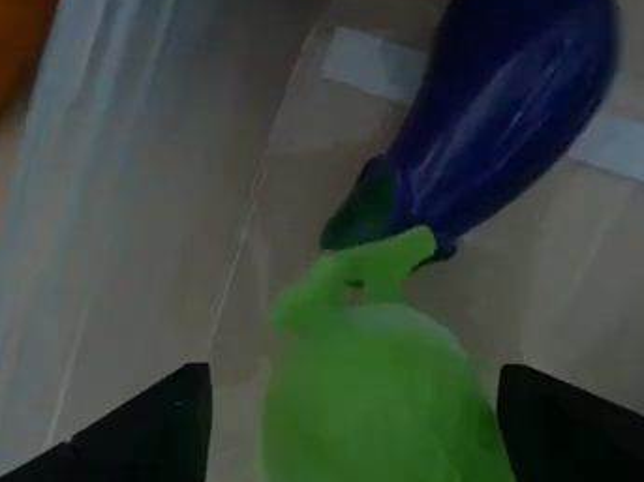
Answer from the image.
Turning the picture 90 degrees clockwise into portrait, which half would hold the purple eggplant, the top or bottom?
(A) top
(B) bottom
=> B
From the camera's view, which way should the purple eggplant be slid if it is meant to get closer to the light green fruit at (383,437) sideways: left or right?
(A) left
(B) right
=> A
